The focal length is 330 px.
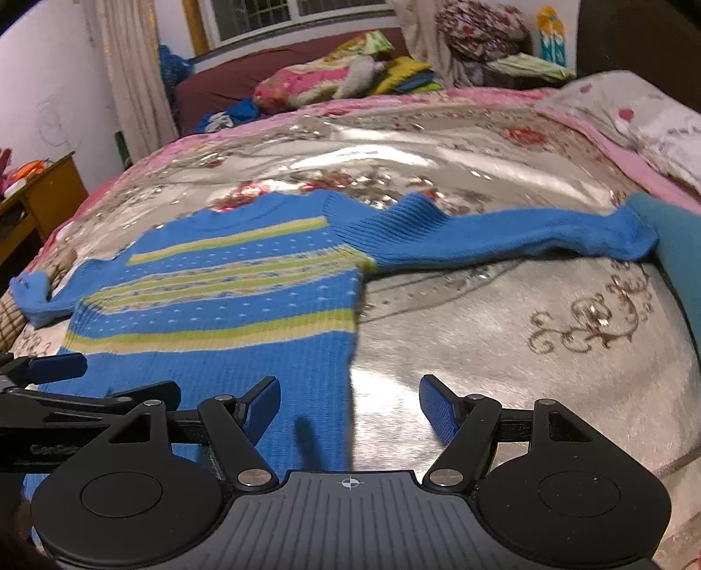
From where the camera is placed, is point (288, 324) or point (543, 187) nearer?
point (288, 324)

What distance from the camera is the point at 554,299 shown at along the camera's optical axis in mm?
216

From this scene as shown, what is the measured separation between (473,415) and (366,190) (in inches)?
14.76

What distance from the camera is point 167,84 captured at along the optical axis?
1649 mm

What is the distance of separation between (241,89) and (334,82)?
775mm

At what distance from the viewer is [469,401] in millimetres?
92

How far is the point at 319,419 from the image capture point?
17.1cm

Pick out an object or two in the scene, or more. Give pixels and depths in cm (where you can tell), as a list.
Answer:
- barred window (297, 12)
- checked cloth (8, 316)
- wooden cabinet (52, 192)
- teal cloth (675, 245)
- dark wooden panel (635, 44)
- pale curtain (140, 88): 151.7 cm

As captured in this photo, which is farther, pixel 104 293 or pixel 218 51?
pixel 218 51

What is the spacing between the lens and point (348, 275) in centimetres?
24.9

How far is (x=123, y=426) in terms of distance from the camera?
2.61 inches

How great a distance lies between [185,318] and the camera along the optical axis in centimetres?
25.2

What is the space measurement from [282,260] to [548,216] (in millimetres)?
269

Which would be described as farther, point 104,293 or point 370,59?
point 370,59

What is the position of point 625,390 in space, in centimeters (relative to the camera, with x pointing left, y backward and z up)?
(-18.0, -15.3, -5.7)

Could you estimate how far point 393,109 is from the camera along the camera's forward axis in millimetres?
753

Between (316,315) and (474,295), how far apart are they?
120 mm

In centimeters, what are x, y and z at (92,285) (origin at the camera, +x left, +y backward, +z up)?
(33.8, -32.8, 2.2)
